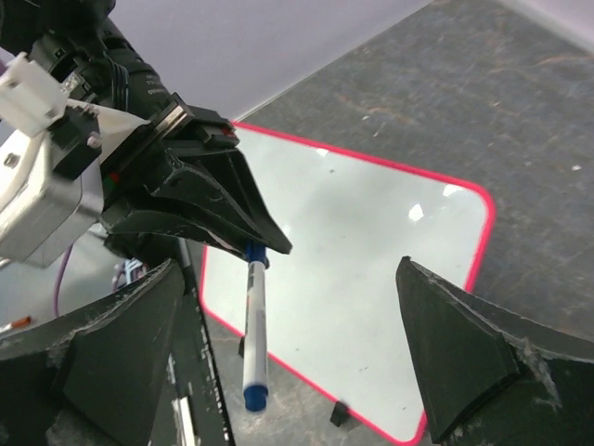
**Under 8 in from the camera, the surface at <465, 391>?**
yes

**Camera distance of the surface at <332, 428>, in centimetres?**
46.6 cm

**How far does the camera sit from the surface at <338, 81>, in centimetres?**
77.9 cm

